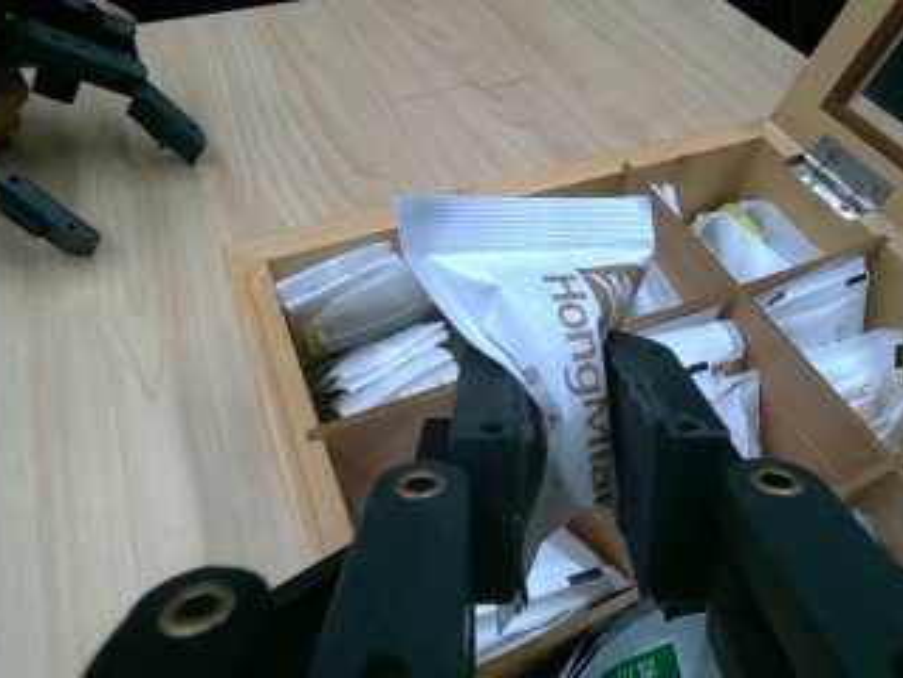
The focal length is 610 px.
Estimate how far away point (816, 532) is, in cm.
6.1
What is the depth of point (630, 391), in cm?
8.6
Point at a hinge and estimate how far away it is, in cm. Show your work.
Position in the image: (828, 168)
Edge pixels: (808, 154), (877, 208)
Span in pixels = √((877 − 808)² + (208 − 154)²) = 88 px
Physical span ≈ 3.6 cm
Depth = focal length × physical span / span in pixels = 610 × 3.6 / 88 = 25.0 cm
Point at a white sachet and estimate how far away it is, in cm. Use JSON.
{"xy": [529, 264], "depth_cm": 9.9}
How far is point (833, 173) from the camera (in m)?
0.245
